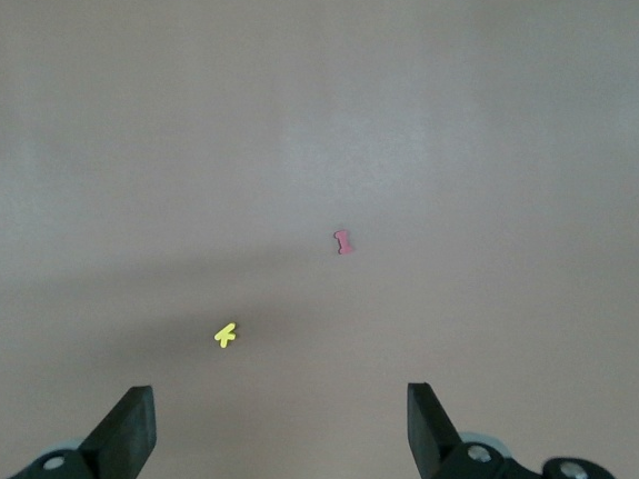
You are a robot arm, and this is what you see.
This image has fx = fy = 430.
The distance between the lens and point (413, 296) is 60.9cm.
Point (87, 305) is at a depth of 59.3cm.
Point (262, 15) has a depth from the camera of 56.7cm.
